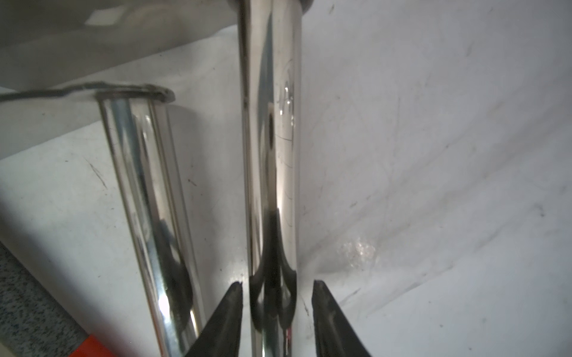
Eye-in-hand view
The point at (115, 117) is 2.2 centimeters above the table.
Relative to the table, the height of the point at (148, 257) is 1.9 centimeters.
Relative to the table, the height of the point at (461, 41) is 0.0 centimeters.
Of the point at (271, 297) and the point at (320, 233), the point at (271, 297) is higher.
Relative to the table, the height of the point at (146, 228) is 1.9 centimeters.
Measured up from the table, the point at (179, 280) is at 1.6 centimeters.
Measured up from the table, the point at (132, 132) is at 2.1 centimeters.
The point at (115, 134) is 2.2 centimeters above the table.
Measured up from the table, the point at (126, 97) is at 2.1 centimeters.
